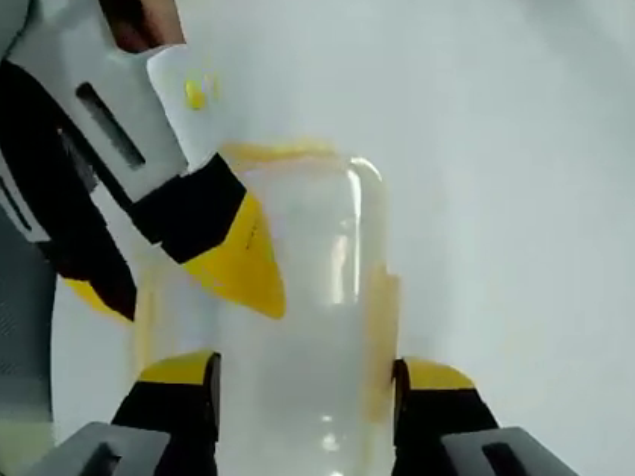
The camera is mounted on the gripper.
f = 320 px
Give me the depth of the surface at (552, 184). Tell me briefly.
Depth: 19.3 cm.
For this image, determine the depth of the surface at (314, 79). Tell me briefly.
Depth: 23.9 cm.
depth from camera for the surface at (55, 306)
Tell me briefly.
Estimated at 22.0 cm.
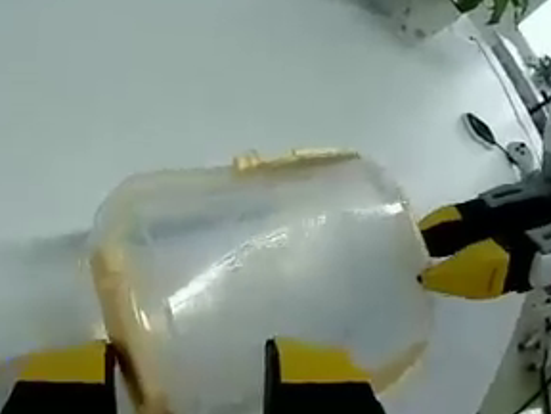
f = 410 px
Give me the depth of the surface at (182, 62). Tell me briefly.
Depth: 26.5 cm.
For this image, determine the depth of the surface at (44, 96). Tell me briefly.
Depth: 18.7 cm.
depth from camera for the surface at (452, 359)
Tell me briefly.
Estimated at 34.8 cm.
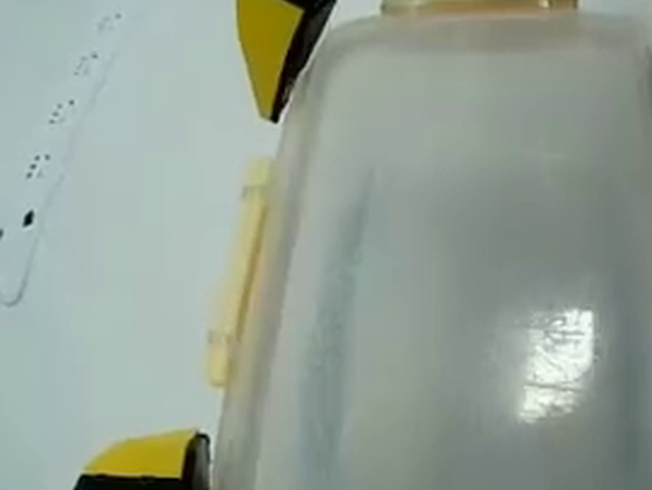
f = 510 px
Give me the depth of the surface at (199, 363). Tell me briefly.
Depth: 20.6 cm.
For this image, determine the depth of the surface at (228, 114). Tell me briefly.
Depth: 25.5 cm.
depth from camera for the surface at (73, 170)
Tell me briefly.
Estimated at 29.1 cm.
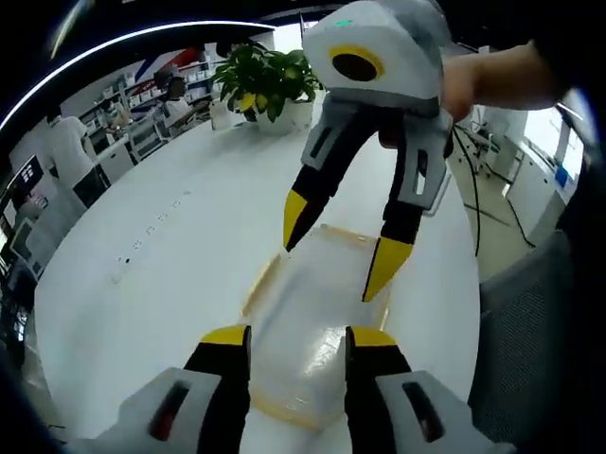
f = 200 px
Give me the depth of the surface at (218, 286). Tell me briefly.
Depth: 24.6 cm.
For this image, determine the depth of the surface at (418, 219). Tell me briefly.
Depth: 10.1 cm.
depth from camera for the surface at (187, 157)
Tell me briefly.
Estimated at 56.6 cm.
